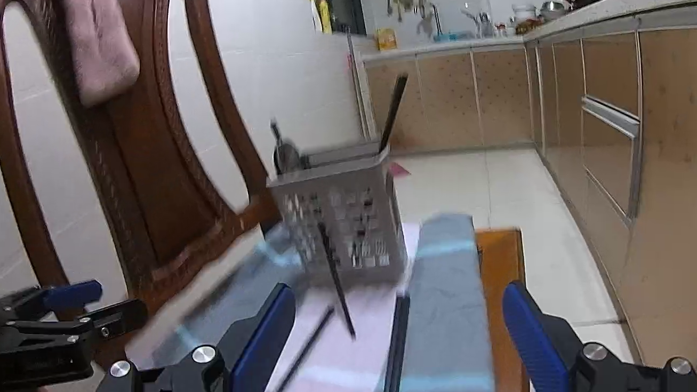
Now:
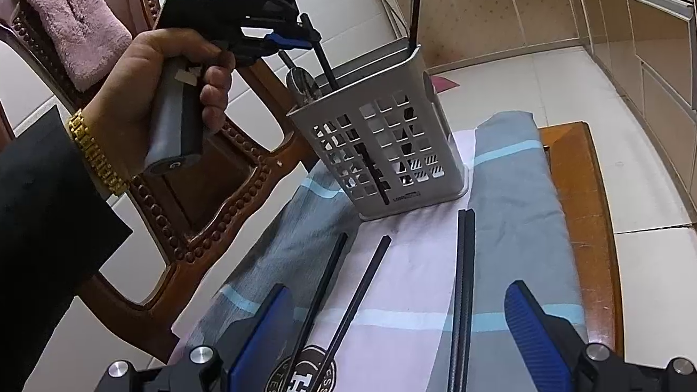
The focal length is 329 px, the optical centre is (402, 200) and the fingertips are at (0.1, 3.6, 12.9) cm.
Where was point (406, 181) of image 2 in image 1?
[356, 262]
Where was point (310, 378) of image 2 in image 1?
out of view
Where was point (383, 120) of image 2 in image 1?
[346, 205]
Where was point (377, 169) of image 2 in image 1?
[332, 247]
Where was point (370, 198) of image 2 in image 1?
[322, 272]
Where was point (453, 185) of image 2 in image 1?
[395, 272]
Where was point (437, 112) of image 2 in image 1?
[392, 207]
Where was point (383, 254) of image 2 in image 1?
[327, 321]
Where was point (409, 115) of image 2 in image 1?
[368, 205]
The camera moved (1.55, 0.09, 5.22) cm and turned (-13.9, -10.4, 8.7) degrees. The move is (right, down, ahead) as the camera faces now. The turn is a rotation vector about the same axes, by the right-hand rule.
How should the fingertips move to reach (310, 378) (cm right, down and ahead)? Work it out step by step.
Match in image 1: out of view, so can't triangulate
Estimated depth ≈ 23.1 cm
Right of the camera ≈ -7.5 cm
Down from the camera ≈ 14.4 cm
Offset = (right, down, depth) − fingertips = (-7.5, 14.4, 23.1) − (0.1, 3.6, 12.9) = (-7.6, 10.8, 10.2) cm
Between the fingers? no
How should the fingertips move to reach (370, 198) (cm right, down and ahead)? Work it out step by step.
Match in image 1: (322, 272)
Lens distortion: too large to triangulate
Estimated depth ≈ 37.0 cm
Right of the camera = (x − centre x) × depth / focal length = (370 − 402) × 37.0 / 329 = -3.6 cm
Down from the camera = (y − centre y) × depth / focal length = (198 − 200) × 37.0 / 329 = -0.2 cm
Offset = (right, down, depth) − fingertips = (-3.6, -0.2, 37.0) − (0.1, 3.6, 12.9) = (-3.7, -3.8, 24.1) cm
Between the fingers? no
